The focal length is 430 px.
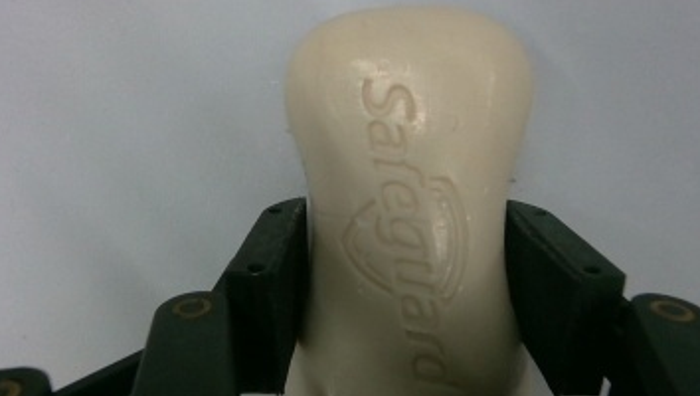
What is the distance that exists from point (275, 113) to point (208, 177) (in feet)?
0.077

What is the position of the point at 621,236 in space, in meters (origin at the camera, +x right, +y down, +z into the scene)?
(0.069, 0.010, 0.106)

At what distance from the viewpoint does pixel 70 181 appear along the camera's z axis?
4.44 inches

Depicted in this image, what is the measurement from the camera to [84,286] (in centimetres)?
11.2

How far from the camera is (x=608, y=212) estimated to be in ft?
0.348

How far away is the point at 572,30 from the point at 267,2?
0.255 feet

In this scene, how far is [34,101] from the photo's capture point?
11.3 cm

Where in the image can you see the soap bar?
[410,204]

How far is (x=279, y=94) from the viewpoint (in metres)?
0.110

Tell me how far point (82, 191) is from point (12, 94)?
31 mm

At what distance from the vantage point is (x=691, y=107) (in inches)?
4.15

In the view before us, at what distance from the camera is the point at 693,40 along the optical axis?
0.346 feet

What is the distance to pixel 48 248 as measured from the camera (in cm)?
11.3

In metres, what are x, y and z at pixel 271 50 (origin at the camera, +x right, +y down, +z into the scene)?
(-0.020, -0.038, 0.111)
